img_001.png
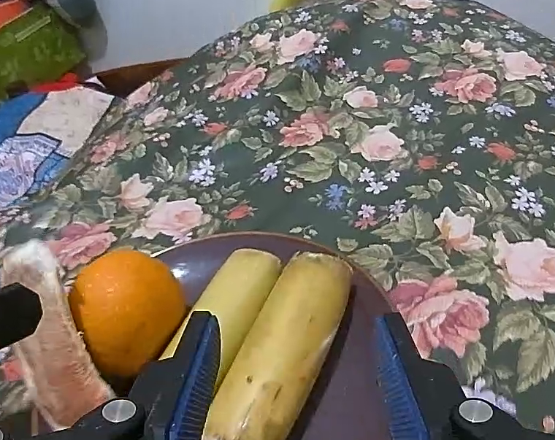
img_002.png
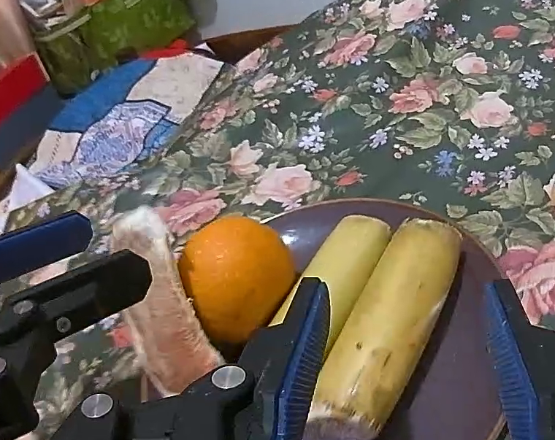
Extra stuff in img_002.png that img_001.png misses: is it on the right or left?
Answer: left
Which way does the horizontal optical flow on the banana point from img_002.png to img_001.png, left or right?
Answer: left
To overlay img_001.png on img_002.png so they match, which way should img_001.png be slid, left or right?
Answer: right
